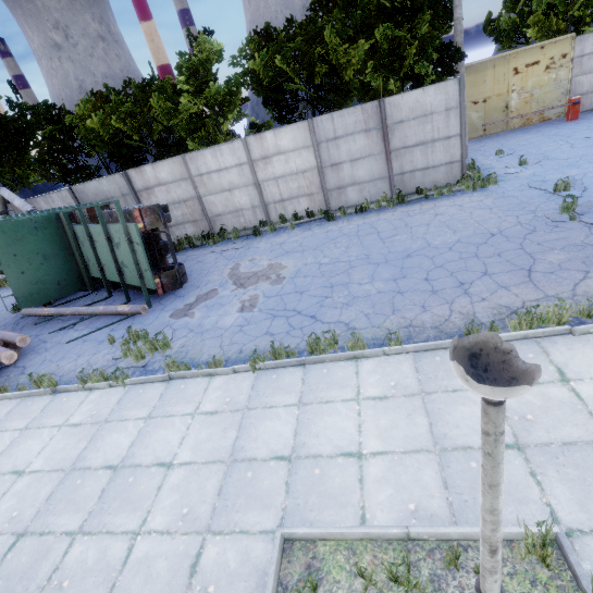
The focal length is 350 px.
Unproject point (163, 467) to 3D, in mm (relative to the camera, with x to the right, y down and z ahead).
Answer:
(-2105, 2702, 5543)

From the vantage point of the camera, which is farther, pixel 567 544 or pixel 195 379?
pixel 195 379

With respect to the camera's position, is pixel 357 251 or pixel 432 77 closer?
pixel 357 251

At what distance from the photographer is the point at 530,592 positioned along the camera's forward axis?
3225 mm

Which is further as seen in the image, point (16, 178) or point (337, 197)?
point (16, 178)

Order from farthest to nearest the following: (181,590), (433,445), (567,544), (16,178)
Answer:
(16,178) > (433,445) > (181,590) > (567,544)

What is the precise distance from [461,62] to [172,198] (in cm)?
1415

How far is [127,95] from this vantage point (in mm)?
17685

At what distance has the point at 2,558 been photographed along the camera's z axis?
16.1 ft

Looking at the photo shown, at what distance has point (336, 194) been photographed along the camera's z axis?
1479 cm

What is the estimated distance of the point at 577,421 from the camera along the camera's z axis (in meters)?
4.47

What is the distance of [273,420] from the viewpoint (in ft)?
19.0

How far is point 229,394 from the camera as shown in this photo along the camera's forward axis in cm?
663

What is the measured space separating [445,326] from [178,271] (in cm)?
817

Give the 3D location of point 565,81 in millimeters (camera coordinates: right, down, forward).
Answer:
(14485, -11629, 18627)

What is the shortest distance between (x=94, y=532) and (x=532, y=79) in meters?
25.8

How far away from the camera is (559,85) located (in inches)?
738

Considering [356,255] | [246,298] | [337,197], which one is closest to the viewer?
[246,298]

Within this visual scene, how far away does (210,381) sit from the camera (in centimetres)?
712

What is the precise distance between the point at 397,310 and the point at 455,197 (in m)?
7.46

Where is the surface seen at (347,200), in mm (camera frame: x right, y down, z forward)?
(2178, -4101, 14848)

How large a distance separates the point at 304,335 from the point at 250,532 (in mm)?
3978

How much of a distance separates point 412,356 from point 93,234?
11.3 meters
